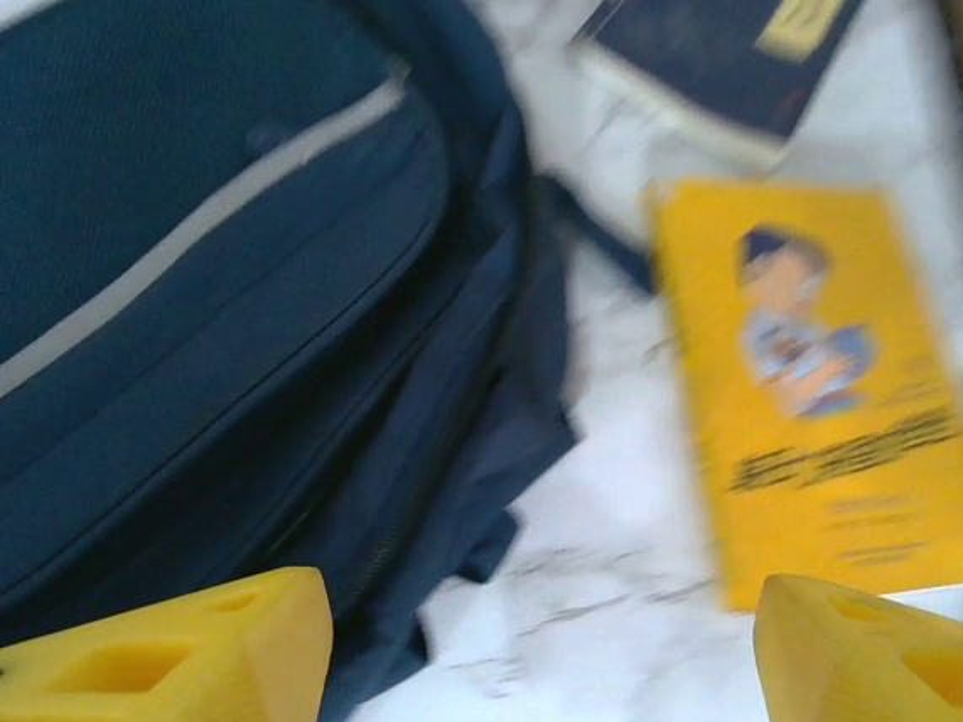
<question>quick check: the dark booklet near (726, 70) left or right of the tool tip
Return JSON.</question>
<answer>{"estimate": "right"}</answer>
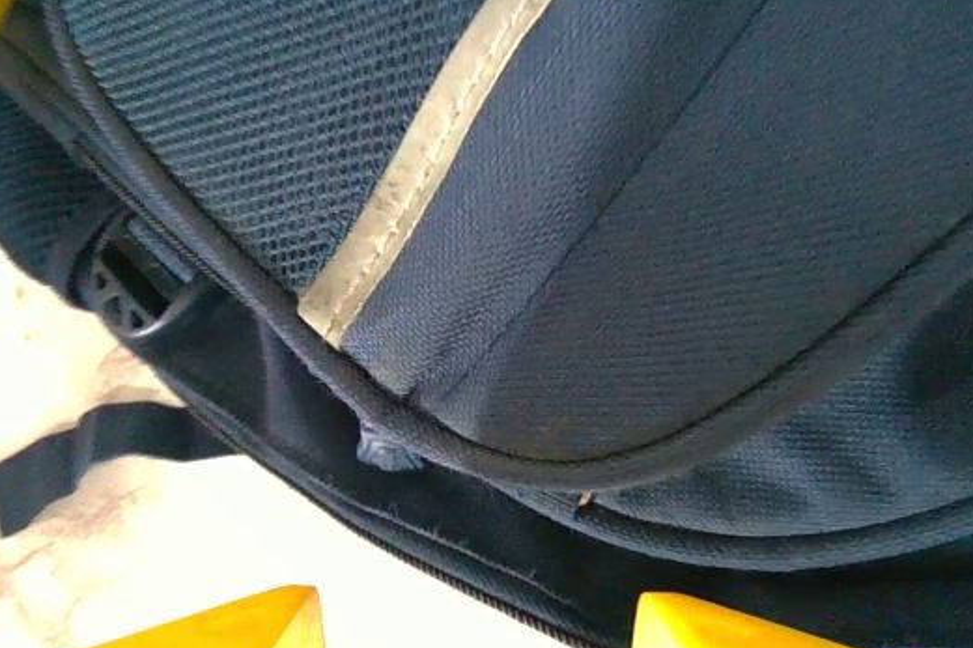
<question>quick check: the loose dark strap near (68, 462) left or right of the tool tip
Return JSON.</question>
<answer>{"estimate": "left"}</answer>
